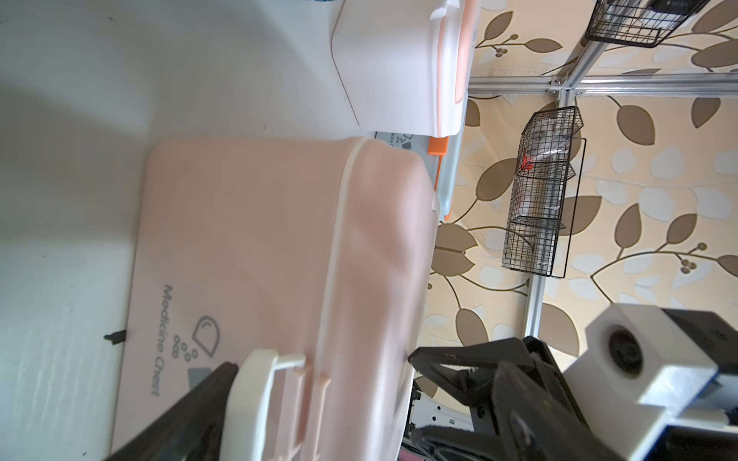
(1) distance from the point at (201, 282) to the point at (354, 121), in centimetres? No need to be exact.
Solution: ~33 cm.
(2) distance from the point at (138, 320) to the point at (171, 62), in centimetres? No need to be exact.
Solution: ~14 cm.
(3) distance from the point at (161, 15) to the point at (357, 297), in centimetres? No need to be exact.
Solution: ~18 cm.
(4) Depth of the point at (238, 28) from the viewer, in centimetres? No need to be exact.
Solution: ~19 cm.
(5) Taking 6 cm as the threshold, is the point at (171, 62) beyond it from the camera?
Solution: Yes.
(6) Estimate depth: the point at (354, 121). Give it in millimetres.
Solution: ~396 mm.
